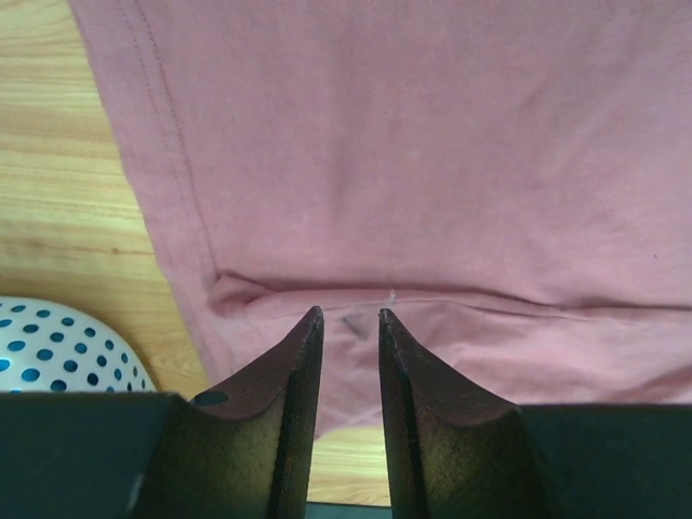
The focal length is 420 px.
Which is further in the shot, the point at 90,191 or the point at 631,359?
the point at 631,359

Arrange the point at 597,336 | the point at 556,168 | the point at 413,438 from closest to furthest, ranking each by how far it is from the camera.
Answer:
the point at 413,438
the point at 556,168
the point at 597,336

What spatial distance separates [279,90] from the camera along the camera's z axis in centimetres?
16.0

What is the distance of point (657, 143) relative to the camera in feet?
0.56

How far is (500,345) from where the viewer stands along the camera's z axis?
0.792 feet

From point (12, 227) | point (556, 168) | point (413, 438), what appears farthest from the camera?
point (12, 227)

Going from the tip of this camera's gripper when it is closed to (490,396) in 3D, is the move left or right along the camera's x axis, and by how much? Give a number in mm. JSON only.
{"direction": "right", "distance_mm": 27}

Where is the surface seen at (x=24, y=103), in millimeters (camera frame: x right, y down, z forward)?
(-129, -62, 163)

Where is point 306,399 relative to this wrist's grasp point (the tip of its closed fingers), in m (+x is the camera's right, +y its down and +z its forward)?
(-0.009, 0.010, -0.056)

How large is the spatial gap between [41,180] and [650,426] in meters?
0.23

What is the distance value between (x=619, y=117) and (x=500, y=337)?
0.13 metres

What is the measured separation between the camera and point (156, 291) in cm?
22.0

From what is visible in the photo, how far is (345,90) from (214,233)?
89 millimetres

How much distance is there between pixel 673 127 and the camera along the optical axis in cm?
16.6

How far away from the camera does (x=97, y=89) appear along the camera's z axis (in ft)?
0.52

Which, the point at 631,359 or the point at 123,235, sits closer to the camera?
the point at 123,235

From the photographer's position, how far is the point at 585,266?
208mm

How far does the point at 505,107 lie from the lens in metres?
0.16

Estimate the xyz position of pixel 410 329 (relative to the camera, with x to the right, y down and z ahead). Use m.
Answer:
(0.031, 0.037, 0.232)

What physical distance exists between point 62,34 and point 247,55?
0.215ft

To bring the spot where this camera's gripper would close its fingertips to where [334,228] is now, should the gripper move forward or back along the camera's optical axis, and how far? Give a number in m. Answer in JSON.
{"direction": "forward", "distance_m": 0.047}

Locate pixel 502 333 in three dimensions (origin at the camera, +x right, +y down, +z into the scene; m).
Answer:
(0.083, 0.040, 0.235)

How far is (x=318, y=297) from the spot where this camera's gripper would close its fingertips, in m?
0.07

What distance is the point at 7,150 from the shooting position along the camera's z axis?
17.5 cm

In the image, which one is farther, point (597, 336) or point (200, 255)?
point (597, 336)

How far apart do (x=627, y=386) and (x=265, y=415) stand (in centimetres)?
27.4

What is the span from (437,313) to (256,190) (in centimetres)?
11.3
